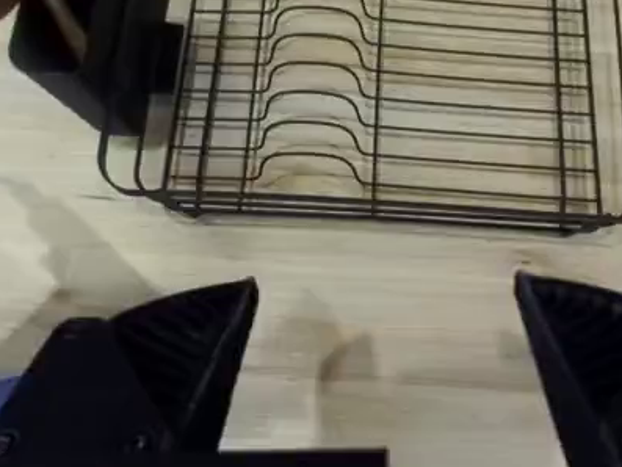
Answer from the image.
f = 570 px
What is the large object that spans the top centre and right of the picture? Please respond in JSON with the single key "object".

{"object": "black wire dish rack"}

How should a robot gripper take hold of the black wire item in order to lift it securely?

Firmly, by its outer frame.

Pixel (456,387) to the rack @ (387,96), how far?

Roughly 262 mm.

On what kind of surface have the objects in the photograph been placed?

A light, wood-grain surface.

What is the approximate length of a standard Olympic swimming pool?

A standard Olympic swimming pool is 50 metres long.

